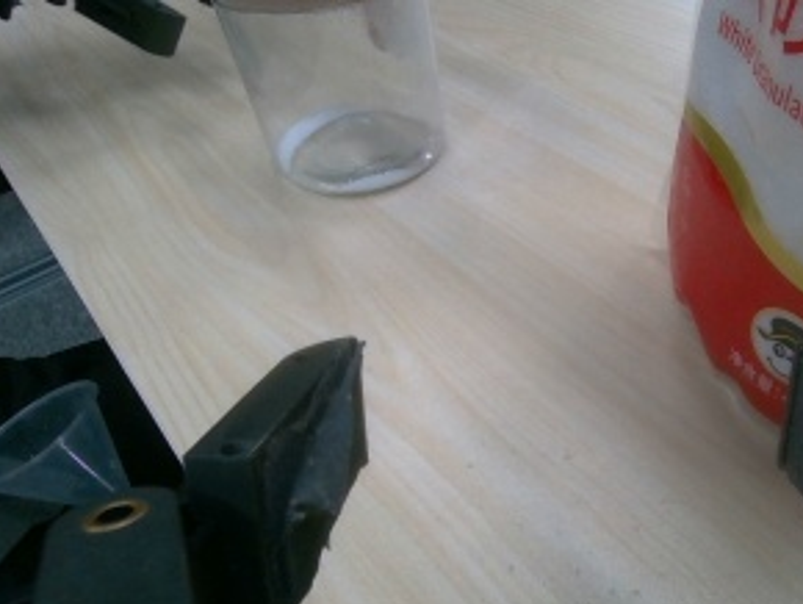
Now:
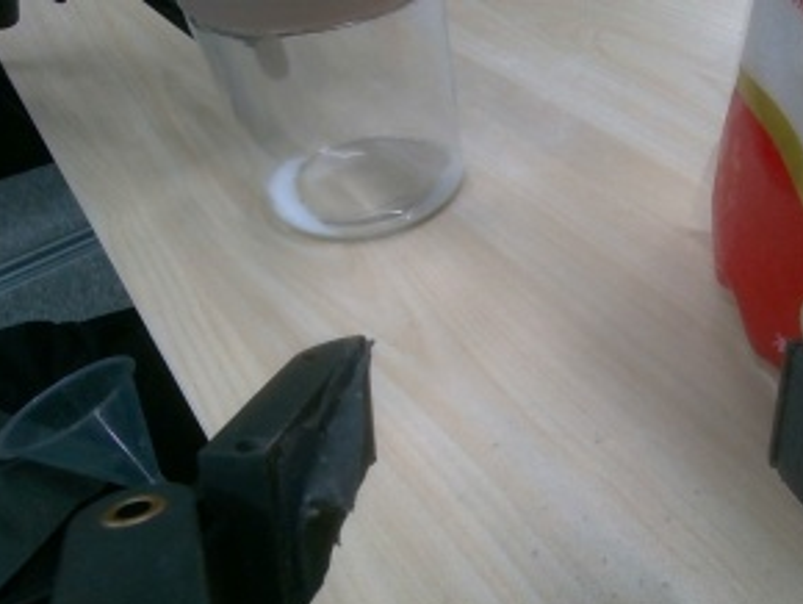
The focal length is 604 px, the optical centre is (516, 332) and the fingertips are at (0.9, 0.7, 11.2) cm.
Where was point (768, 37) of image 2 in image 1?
[710, 73]
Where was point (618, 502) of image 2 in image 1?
[589, 516]
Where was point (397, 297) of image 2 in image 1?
[369, 324]
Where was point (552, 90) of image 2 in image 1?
[514, 115]
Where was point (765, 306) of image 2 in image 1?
[720, 322]
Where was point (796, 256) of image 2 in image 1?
[744, 276]
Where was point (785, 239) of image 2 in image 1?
[733, 260]
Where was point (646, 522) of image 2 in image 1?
[616, 533]
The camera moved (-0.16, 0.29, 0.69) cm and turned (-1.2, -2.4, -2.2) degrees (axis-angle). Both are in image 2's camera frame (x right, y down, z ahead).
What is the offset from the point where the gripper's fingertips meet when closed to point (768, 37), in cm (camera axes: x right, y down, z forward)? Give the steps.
Match in image 1: (710, 73)
Lens distortion: small
With the camera's turn undone = (710, 73) rotated by (1.2, 2.4, 2.2) degrees = (751, 62)
Shift in y = 62 - 37 = 25 px
Pixels from centre = 62 - 332 = -270 px
Depth = (focal length * move down - pixels from centre * move ahead) / shift = (604 * 0.29 - (-270) * 0.69) / 25 = (175.16 - (-186.3)) / 25 = 361.46 / 25 = 14.5 cm
Right of the camera = (x - centre x) * depth / focal length = (768 - 516) * 14.5 / 604 = 6.0 cm
Down from the camera = (y - centre y) * depth / focal length = (37 - 332) * 14.5 / 604 = -7.1 cm
Offset = (right, down, depth) - fingertips = (6.0, -7.1, 14.5) - (0.9, 0.7, 11.2) = (5.1, -7.8, 3.3) cm
Between the fingers? no
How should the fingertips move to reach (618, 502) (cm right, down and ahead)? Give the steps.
Match in image 1: (589, 516)
Lens distortion: small
With the camera's turn undone = (589, 516) rotated by (1.2, 2.4, 2.2) degrees = (607, 506)
Shift in x = 607 - 618 = -11 px
Pixels from centre = 607 - 516 = 91 px
Depth = (focal length * move right - pixels from centre * move ahead) / shift = (604 * (-0.16) - 91 * 0.69) / (-11) = (-96.64 - 62.79) / (-11) = -159.43 / (-11) = 14.5 cm
Right of the camera = (x - centre x) * depth / focal length = (618 - 516) * 14.5 / 604 = 2.4 cm
Down from the camera = (y - centre y) * depth / focal length = (502 - 332) * 14.5 / 604 = 4.1 cm
Offset = (right, down, depth) - fingertips = (2.4, 4.1, 14.5) - (0.9, 0.7, 11.2) = (1.5, 3.4, 3.3) cm
Between the fingers? no
